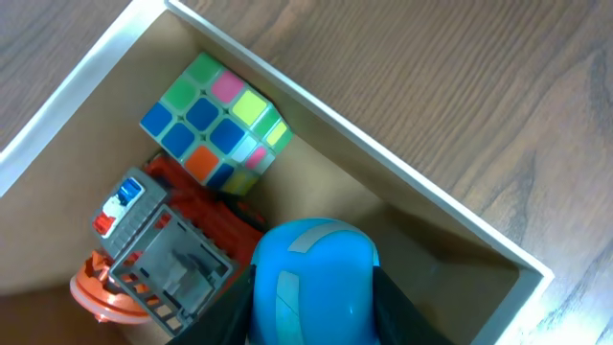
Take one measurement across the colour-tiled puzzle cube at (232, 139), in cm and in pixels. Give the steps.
Physical span ~ 6.9 cm
Opposite edges: (172, 86), (266, 169)
Span in the image = sqrt((266 - 172)**2 + (169 - 86)**2) = 125 px
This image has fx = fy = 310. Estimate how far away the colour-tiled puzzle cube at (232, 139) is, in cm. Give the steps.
Depth = focal length * physical span / span in the image = 310 * 6.9 / 125 = 17.1 cm
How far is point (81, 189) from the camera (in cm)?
16.5
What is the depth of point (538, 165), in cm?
19.0
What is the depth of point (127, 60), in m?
0.140
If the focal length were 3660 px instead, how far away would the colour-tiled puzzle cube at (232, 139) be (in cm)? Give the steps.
Depth = focal length * physical span / span in the image = 3660 * 6.9 / 125 = 202.0 cm
